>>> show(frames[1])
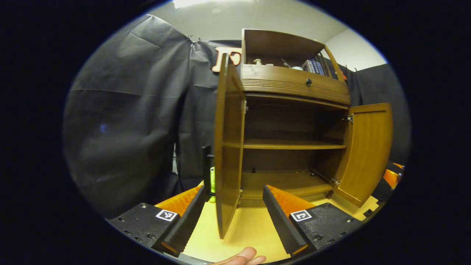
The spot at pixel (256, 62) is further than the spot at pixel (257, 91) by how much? Around 0.21 metres.
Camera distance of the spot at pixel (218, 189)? Around 0.16 metres.
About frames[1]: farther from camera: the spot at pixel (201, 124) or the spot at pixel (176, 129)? The spot at pixel (201, 124).
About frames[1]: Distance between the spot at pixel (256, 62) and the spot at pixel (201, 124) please Around 0.59 metres.
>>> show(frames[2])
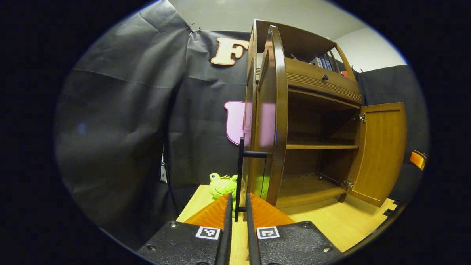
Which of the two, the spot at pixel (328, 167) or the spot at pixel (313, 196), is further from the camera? The spot at pixel (328, 167).
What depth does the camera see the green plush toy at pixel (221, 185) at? Around 0.44 metres.
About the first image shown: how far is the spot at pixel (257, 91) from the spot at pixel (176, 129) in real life Around 0.50 metres.
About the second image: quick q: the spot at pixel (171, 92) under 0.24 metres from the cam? No.
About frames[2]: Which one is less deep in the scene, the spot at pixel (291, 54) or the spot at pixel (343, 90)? The spot at pixel (343, 90).
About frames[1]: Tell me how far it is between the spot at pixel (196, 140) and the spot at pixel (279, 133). Around 0.56 metres.
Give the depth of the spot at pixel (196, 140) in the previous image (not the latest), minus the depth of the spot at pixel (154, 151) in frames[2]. 0.28 metres.
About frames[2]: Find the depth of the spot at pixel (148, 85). Around 0.37 metres.
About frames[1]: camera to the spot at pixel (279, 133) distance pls Around 0.76 metres.
